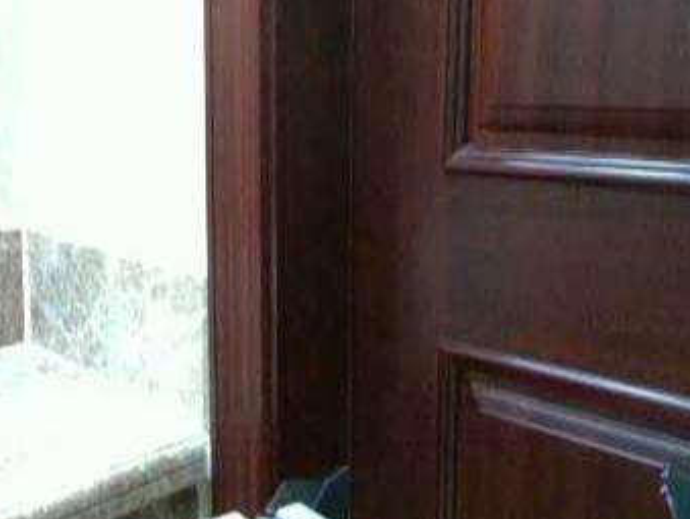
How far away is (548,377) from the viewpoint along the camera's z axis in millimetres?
560

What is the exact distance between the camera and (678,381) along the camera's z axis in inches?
18.96

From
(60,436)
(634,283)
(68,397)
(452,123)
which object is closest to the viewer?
(634,283)

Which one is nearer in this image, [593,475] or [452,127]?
[593,475]

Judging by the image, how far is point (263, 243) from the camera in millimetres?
635

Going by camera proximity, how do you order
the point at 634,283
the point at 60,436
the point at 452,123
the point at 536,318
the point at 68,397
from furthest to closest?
the point at 68,397, the point at 60,436, the point at 452,123, the point at 536,318, the point at 634,283

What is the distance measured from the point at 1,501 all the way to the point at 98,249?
0.285 metres

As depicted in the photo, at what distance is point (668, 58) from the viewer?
47.1cm

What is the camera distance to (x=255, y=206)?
630 millimetres

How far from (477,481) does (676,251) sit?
25.6cm

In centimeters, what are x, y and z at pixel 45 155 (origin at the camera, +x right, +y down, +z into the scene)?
(-36.6, -9.7, 91.0)

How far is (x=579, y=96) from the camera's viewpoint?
1.719 ft

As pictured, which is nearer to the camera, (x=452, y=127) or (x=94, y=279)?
(x=452, y=127)

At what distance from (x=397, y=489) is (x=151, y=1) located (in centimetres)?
46.6

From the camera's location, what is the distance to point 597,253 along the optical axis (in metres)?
0.521

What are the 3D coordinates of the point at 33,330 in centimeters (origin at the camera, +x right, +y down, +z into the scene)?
(-38.6, 6.8, 92.4)

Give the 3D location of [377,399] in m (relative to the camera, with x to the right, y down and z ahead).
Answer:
(0.036, 0.110, 0.693)

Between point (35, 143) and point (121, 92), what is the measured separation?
0.193 metres

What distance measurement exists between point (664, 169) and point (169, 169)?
49.9cm

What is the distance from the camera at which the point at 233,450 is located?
0.672 m

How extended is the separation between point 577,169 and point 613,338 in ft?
0.363

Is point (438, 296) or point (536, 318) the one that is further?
point (438, 296)

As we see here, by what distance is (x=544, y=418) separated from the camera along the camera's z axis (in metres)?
0.567
